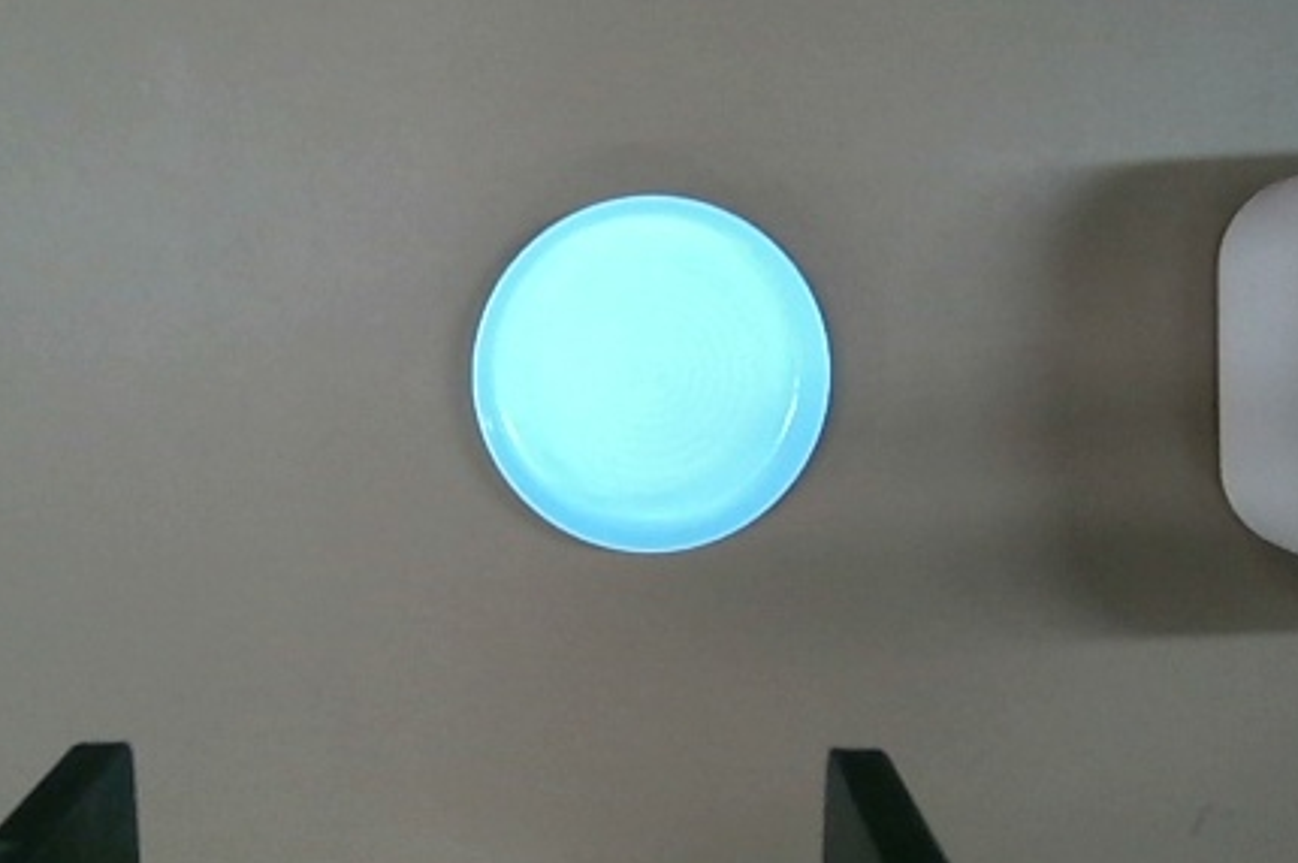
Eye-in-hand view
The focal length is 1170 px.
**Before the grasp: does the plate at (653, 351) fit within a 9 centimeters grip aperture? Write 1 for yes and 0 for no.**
0

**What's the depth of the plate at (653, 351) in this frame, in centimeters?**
62.2

